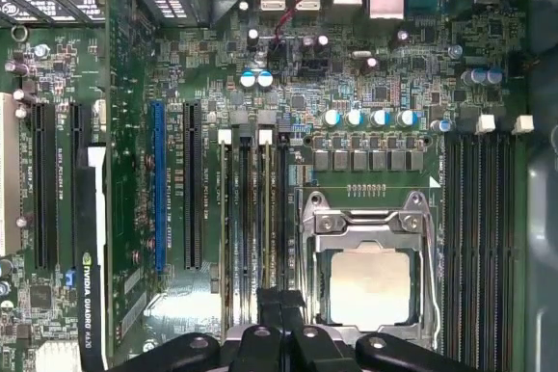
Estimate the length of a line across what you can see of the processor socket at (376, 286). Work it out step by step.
True size ~ 4.4 cm
Edge pixels: (330, 286), (411, 286)
Size in pixels = 411 - 330 = 81 px
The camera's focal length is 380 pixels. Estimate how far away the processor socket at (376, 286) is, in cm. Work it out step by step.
Distance = focal length * true size / size in pixels = 380 * 4.4 / 81 = 20.6 cm
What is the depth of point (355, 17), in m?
0.199
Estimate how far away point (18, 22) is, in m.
0.203
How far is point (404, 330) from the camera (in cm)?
20.7
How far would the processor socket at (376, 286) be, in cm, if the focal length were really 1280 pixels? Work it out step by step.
Distance = focal length * true size / size in pixels = 1280 * 4.4 / 81 = 69.5 cm
